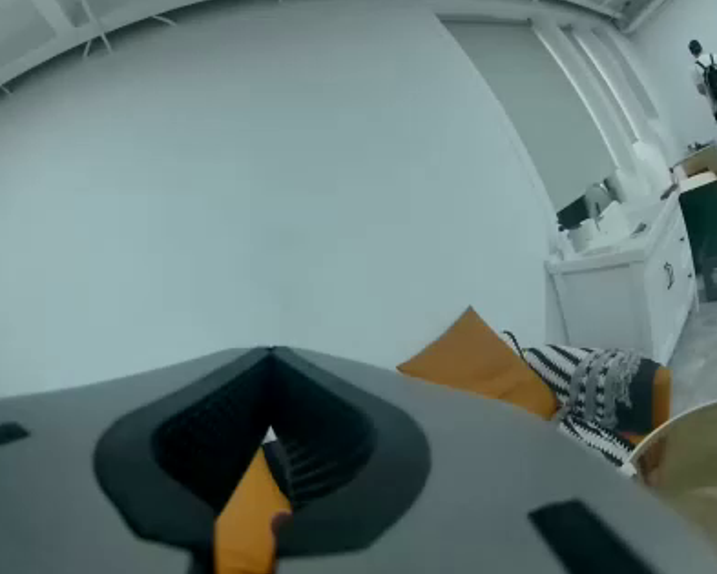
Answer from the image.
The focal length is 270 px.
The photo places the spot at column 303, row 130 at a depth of 102.7 centimetres.
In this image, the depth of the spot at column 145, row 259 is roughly 84.0 centimetres.
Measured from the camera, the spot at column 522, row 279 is 133.9 centimetres away.
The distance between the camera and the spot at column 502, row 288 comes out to 129.8 centimetres.
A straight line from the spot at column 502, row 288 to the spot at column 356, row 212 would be 77.0 centimetres long.
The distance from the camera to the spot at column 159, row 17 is 72.2 centimetres.
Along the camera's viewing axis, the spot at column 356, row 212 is 108.9 centimetres out.
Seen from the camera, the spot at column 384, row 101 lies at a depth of 114.6 centimetres.
